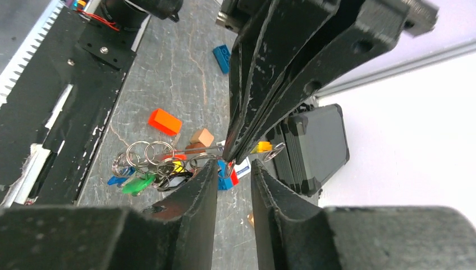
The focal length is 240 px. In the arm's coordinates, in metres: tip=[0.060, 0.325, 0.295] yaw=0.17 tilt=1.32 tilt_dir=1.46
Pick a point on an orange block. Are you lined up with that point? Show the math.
Orange block: pixel (163, 120)
Spot straight below the gripper: (162, 176)
Offset right in the image ~ 0.090 m
Offset up in the image ~ 0.123 m
Image right, in the arm's axes = (cos(yaw), sin(yaw)) = (cos(0.17), sin(0.17)) = (0.986, 0.169)
Image up, in the arm's axes = (-sin(yaw), cos(yaw)) = (-0.169, 0.986)
Move = offset right * image right + offset up * image up = 0.090 * (0.986, 0.169) + 0.123 * (-0.169, 0.986) = (0.068, 0.136) m
Goal = tip + move = (0.060, 0.325) + (0.068, 0.136) = (0.128, 0.461) m
Distance to move = sqrt(0.068**2 + 0.136**2) = 0.152 m
Lined up (within 0.02 m)? 0.152 >= 0.02, so no
